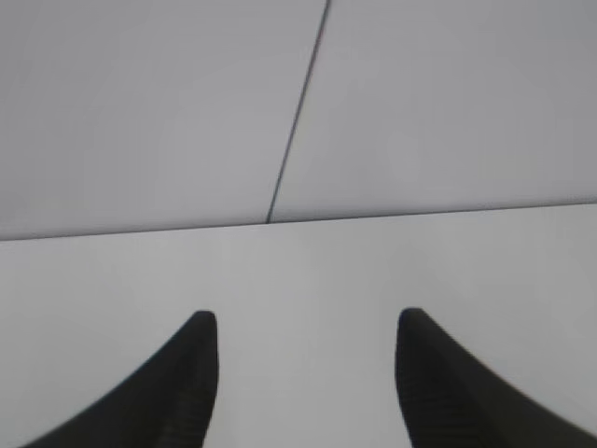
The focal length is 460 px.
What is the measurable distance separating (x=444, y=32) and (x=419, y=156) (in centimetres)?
12.4

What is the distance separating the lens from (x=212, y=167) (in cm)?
35.2

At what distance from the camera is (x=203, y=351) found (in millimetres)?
102

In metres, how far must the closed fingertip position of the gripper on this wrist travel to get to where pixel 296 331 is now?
0.250

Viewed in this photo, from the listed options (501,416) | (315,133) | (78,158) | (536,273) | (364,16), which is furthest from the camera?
(536,273)

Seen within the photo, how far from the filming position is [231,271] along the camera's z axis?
383mm

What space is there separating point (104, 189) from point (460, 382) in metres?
0.315

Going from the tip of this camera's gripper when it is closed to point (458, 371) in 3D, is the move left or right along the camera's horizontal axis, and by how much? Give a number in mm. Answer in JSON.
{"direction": "right", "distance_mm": 27}

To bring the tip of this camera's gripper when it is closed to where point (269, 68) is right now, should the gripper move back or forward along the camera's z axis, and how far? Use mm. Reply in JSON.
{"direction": "forward", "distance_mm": 173}

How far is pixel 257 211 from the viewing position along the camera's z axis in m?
0.413

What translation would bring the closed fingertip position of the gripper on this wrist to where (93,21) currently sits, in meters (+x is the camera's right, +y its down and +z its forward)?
(-0.110, -0.134, 0.123)

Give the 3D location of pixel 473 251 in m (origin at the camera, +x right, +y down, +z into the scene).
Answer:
(0.173, 0.042, 0.455)

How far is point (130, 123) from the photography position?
11.86 inches

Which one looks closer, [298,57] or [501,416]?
[501,416]

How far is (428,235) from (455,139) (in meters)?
0.105

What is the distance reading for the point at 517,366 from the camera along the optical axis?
1.261 ft

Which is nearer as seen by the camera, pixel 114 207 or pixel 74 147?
pixel 74 147

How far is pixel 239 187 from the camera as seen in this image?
1.242 ft

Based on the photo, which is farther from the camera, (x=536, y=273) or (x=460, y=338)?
(x=536, y=273)

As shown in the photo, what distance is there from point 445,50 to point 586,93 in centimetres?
15.6

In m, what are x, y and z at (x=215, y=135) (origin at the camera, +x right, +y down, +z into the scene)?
(-0.059, -0.052, 0.327)

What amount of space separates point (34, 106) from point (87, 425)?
0.841 ft

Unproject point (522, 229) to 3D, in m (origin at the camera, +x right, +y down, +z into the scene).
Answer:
(0.238, 0.022, 0.490)

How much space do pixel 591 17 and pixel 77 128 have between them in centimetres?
35.5

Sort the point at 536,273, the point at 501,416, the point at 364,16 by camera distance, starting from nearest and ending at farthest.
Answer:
the point at 501,416, the point at 364,16, the point at 536,273

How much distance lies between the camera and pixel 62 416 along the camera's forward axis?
0.293m

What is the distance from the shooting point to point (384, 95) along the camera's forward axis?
337mm
